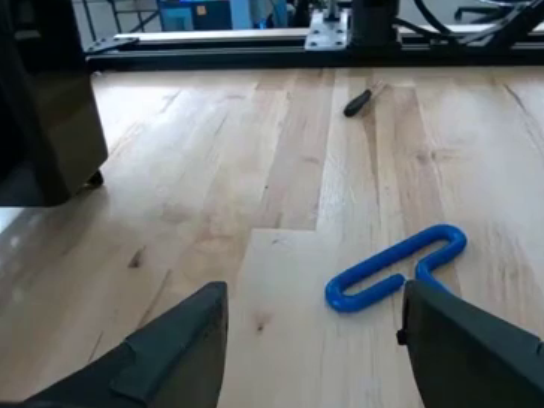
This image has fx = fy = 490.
[request] What's the depth to the blue hex key at [396, 266]? Measure in centimeters.
[reply] Roughly 29.3 cm.
[request] Would the spot at [447, 103] be more than 30 cm from the camera in this shot? Yes or no?
[reply] yes
[request] What's the distance between the spot at [251, 112] and the blue hex key at [396, 266]? Measure in centimeters.
[reply] About 26.3 cm apart.
[request] quick check: the spot at [251, 112] or the spot at [470, 389] closer to cam?
[reply] The spot at [470, 389] sits closer.
[request] Which one's nearer, the spot at [534, 187] or the spot at [272, 9]?
[reply] The spot at [534, 187], by the look of it.
[request] does the spot at [180, 118] sit further than 20 cm away from the lens
Yes or no?
[reply] yes
[request] Estimate the real-world distance between the spot at [180, 118] and the spot at [102, 208]. Measure in centimeters.
[reply] 15.9 cm or so.
[request] depth from camera for the spot at [102, 208]
Measure in centimeters.
[reply] Maybe 37.2 cm.
